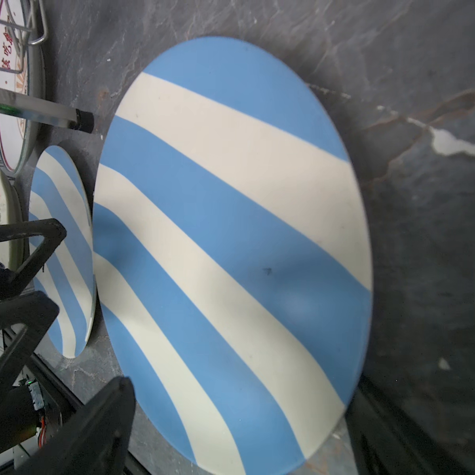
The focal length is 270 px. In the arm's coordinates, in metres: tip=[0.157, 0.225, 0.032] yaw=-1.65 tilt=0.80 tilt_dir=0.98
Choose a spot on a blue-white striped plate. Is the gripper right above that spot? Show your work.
Blue-white striped plate: at (63, 279)
Going straight down, the gripper lands at: (271, 359)
Gap right in the picture: about -0.268 m
Gap up in the picture: about -0.013 m, ignoring height (the point only appears above the landing spot because of the viewpoint)
Picture right, in the arm's axes = (cos(yaw), sin(yaw)) = (cos(-1.65), sin(-1.65)) = (-0.079, -0.997)
Picture up, in the arm's axes = (-sin(yaw), cos(yaw)) = (0.997, -0.079)
Move = gap right * picture right + gap up * picture up = -0.268 * (-0.079, -0.997) + (-0.013) * (0.997, -0.079) = (0.008, 0.268) m
Target = tip + move = (0.157, 0.225) + (0.008, 0.268) = (0.165, 0.493) m
Length of the move = sqrt(0.008^2 + 0.268^2) = 0.268 m
Lined up (within 0.02 m)? 0.268 >= 0.02, so no
